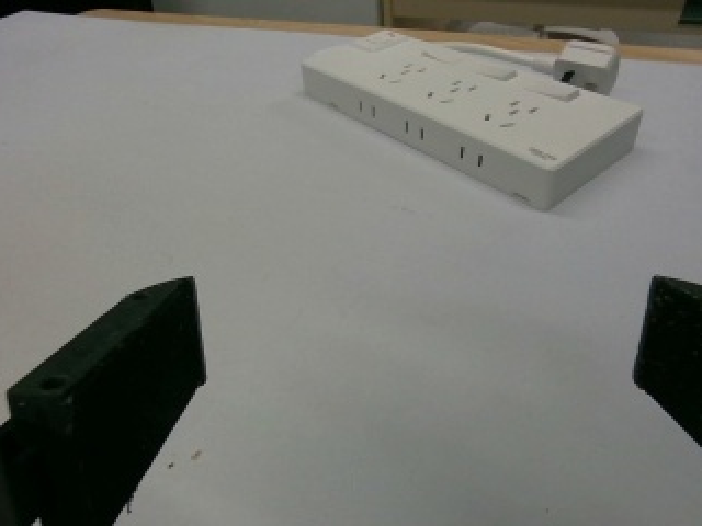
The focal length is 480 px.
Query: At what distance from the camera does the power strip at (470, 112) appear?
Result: roughly 26.2 centimeters
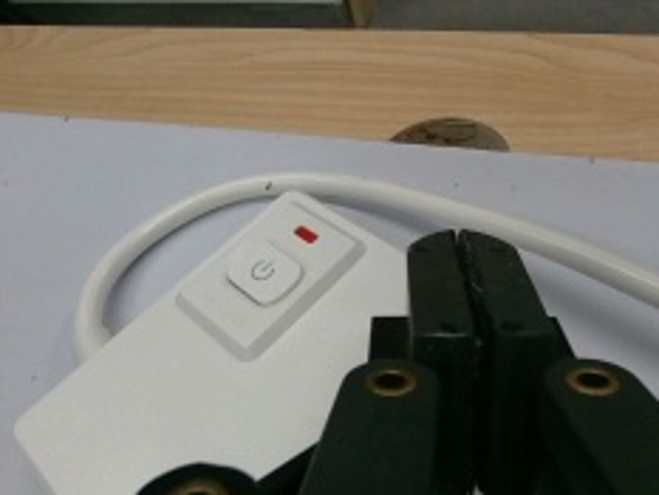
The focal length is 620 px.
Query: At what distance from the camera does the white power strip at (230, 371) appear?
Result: roughly 13.1 centimeters
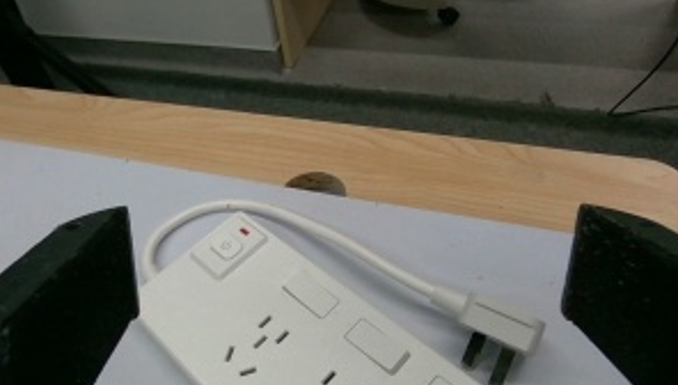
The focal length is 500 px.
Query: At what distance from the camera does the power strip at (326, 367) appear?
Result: roughly 23.0 centimeters
